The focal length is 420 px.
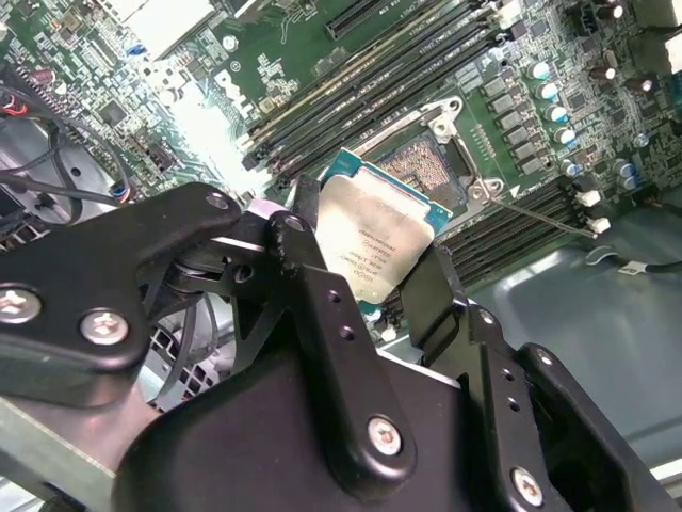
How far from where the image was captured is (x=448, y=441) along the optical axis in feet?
0.254

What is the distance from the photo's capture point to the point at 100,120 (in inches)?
9.39

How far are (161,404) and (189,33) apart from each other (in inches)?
8.94

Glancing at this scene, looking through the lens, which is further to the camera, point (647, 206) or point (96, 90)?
point (647, 206)

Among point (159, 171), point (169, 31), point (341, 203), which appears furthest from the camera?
point (159, 171)

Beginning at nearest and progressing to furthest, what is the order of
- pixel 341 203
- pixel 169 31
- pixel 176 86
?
pixel 341 203 < pixel 169 31 < pixel 176 86

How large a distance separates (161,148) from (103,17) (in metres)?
0.070

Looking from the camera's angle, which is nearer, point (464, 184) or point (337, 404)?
point (337, 404)

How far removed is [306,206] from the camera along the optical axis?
0.415 feet

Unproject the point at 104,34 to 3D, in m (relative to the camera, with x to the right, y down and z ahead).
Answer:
(-0.122, -0.114, 0.218)

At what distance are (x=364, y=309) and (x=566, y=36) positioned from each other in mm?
182

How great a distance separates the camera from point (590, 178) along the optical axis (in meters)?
0.236

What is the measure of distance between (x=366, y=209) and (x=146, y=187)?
0.573ft

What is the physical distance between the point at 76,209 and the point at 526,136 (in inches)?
10.53

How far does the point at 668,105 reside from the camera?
234mm

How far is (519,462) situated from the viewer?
72 mm

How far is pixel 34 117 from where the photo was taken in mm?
232

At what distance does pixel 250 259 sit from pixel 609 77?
0.218 meters

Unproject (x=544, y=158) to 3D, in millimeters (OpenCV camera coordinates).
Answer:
(121, -56, 248)

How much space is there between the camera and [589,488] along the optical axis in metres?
0.087

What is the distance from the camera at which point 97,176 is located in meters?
0.267

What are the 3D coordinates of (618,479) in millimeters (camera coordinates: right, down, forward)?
(56, 45, 83)

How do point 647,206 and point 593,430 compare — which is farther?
point 647,206
